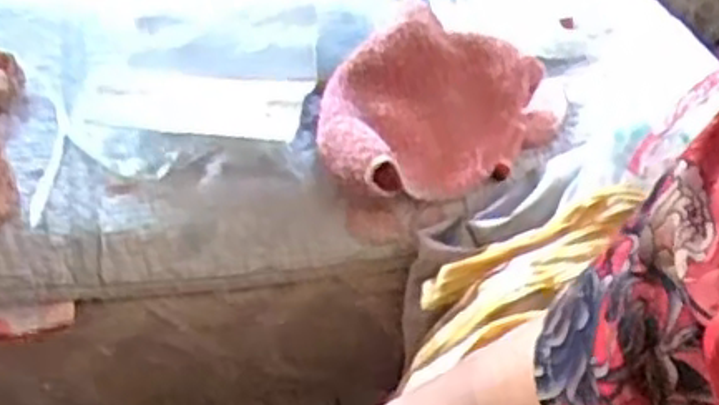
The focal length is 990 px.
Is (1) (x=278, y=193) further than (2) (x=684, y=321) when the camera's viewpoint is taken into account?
Yes

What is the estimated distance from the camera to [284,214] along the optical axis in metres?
0.678

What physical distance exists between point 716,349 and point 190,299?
1.656ft

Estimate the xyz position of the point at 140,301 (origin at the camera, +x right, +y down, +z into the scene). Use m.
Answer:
(-0.144, 0.066, 0.673)

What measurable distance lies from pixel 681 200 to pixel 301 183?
1.413 ft

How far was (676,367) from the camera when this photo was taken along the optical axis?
0.265m

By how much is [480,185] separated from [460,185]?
0.56 inches

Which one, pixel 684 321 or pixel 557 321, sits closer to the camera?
pixel 684 321

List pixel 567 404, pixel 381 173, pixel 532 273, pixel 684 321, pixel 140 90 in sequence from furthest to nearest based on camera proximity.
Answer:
pixel 140 90 > pixel 381 173 > pixel 532 273 > pixel 567 404 > pixel 684 321

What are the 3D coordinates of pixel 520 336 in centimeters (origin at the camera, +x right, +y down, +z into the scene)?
(5.4, 4.5, 32.8)

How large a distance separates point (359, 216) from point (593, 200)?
0.565 feet

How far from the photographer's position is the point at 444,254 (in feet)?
2.225

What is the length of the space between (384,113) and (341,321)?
152 mm

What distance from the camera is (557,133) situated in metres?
0.739

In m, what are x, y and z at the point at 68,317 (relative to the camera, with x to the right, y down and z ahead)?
(-0.183, 0.074, 0.652)

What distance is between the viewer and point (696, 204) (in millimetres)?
260

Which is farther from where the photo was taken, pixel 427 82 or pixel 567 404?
pixel 427 82

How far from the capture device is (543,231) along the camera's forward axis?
612 millimetres

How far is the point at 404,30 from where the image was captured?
69.1cm

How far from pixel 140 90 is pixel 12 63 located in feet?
0.384

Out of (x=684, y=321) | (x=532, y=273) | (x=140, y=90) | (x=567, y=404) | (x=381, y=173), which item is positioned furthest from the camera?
(x=140, y=90)

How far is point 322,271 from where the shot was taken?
2.243 feet

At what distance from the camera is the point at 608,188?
0.594 metres
